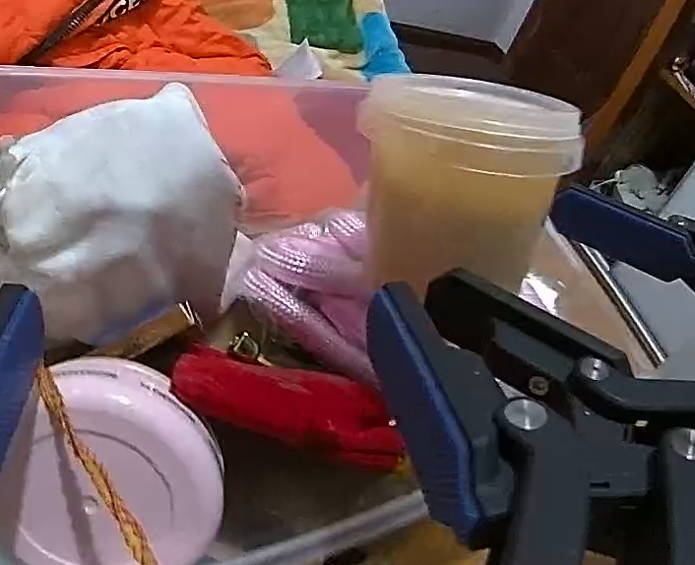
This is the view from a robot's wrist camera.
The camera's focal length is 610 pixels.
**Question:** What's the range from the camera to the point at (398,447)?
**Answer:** approx. 15.7 centimetres

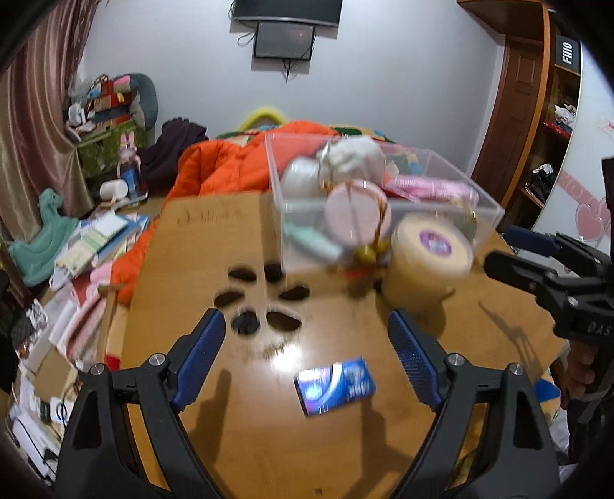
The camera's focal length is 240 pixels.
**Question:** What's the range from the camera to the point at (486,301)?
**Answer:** approx. 19.9 centimetres

